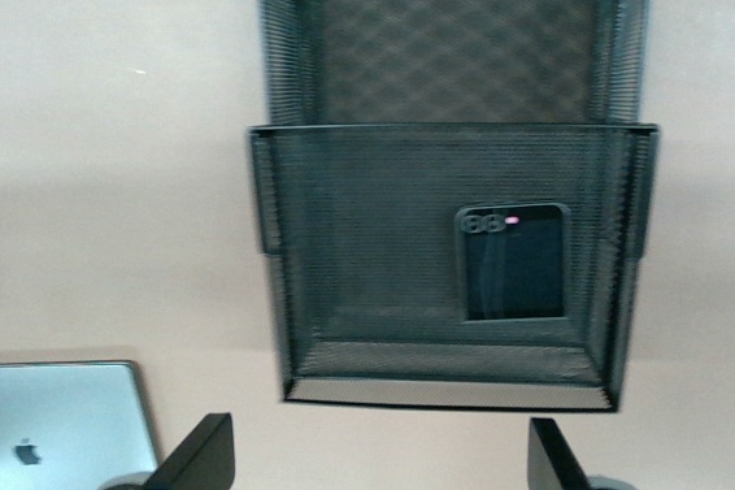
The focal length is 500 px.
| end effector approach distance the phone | 6.8 in |
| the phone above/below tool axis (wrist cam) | 1.6 in up |
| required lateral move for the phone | Right |
